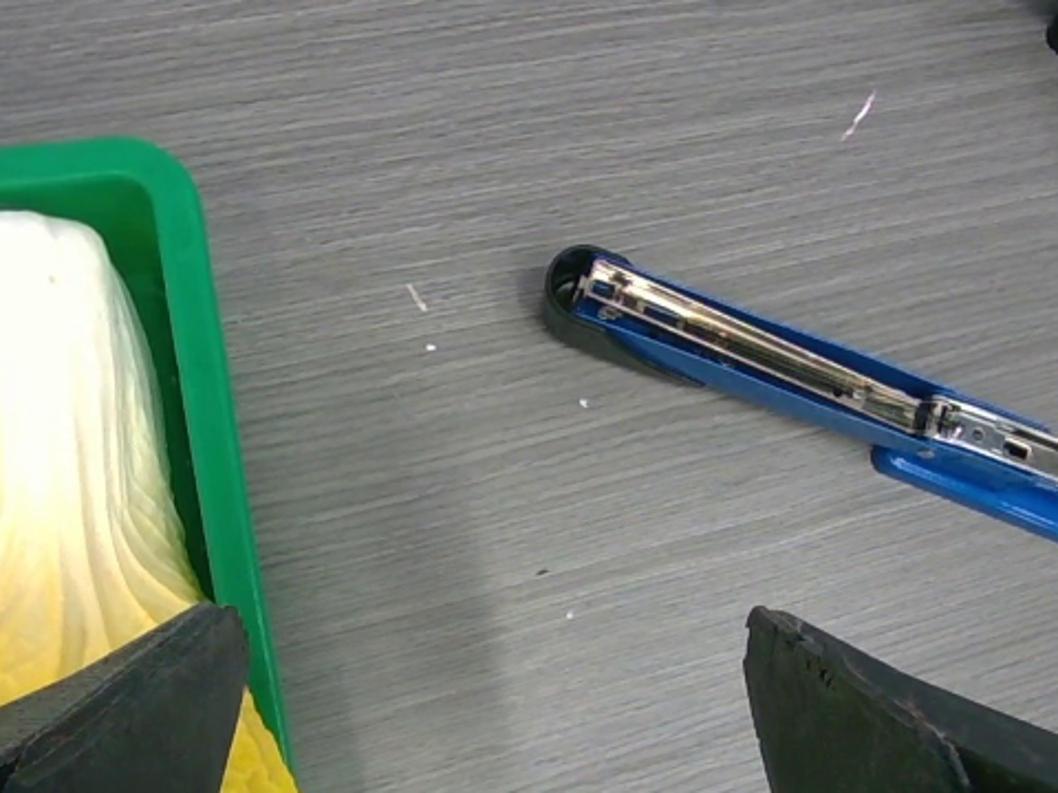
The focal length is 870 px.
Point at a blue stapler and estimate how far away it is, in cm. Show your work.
Position in the image: (937, 439)
Endpoints: (870, 449), (902, 369)
Size in pixels = sqrt((902 - 870)^2 + (449 - 369)^2) = 86 px
Real size: about 2.9 cm
Distance from the camera = focal length * real size / size in pixels = 870 * 2.9 / 86 = 29.3 cm
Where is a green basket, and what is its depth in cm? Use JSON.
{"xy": [115, 186], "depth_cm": 22.2}
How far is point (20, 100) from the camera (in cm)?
27.4
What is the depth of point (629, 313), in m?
0.278
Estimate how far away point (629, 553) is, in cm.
29.9
